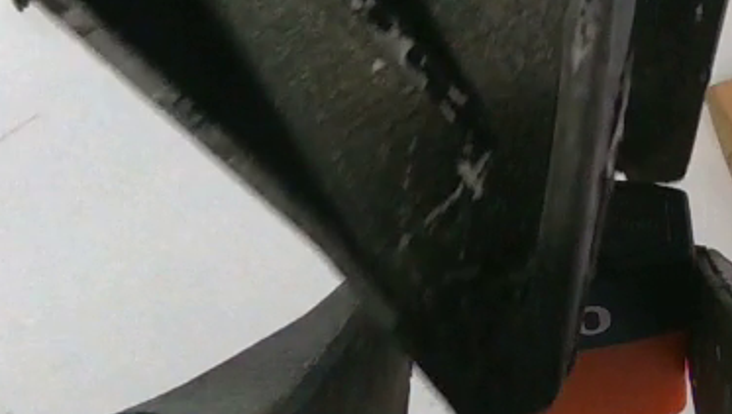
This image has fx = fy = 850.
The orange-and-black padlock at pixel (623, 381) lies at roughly 12.9 centimetres from the camera.
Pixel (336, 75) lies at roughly 7.9 centimetres from the camera.
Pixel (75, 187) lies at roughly 34.2 centimetres from the camera.
